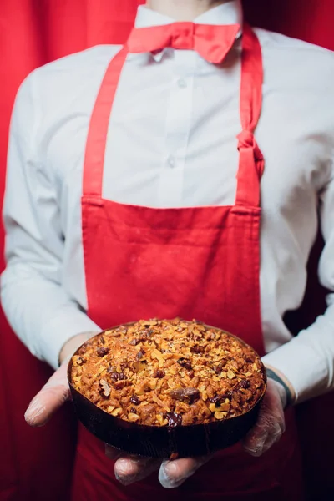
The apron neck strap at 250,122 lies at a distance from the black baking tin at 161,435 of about 386 millimetres.
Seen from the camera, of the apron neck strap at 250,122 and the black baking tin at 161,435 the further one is the apron neck strap.
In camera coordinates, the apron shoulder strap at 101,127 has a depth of 897 millimetres.
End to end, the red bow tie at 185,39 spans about 128 millimetres.
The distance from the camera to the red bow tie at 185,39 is 878 millimetres.
